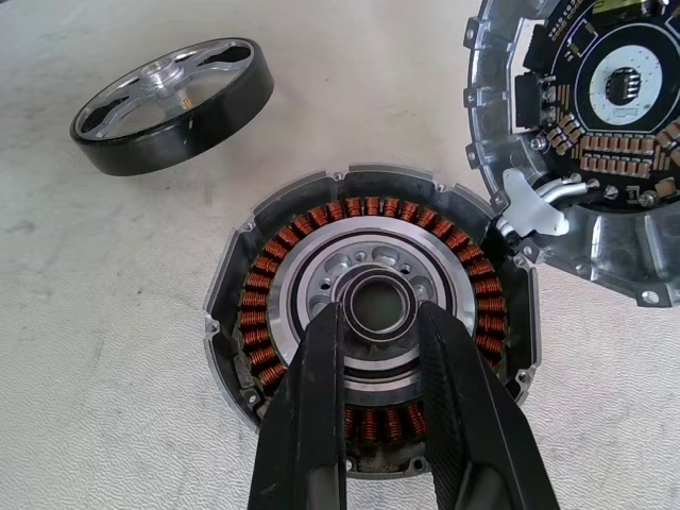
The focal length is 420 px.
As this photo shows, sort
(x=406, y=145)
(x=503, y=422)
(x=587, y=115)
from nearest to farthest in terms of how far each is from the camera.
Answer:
(x=503, y=422)
(x=587, y=115)
(x=406, y=145)

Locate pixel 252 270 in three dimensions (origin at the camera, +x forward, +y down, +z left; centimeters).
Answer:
(12.8, 0.5, 2.5)

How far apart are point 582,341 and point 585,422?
2.5cm

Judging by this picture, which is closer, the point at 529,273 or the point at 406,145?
the point at 529,273

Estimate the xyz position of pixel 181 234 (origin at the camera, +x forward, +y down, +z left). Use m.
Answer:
(0.163, -0.007, 0.060)

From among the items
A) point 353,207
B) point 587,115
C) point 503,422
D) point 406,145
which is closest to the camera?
point 503,422

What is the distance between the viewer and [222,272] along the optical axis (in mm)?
120

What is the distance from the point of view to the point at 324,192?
0.457ft

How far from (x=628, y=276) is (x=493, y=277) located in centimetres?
3.6

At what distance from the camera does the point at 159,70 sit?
0.168 metres

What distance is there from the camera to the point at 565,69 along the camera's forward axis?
0.095m

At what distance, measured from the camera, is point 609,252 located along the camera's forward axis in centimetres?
9.1

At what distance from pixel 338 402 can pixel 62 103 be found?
23.0 cm

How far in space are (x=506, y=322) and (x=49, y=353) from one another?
0.145 meters

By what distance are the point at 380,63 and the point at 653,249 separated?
18.0 centimetres

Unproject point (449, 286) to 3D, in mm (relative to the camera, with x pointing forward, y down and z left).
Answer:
(116, 9, -32)

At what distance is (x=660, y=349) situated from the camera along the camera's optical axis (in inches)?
5.06

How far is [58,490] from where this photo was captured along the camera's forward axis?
0.117 m

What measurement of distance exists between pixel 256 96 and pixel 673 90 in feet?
0.425

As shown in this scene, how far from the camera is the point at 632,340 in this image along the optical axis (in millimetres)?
130

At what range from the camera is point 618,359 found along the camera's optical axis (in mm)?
127

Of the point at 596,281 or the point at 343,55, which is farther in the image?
the point at 343,55

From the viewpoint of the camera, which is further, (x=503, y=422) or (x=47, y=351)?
(x=47, y=351)
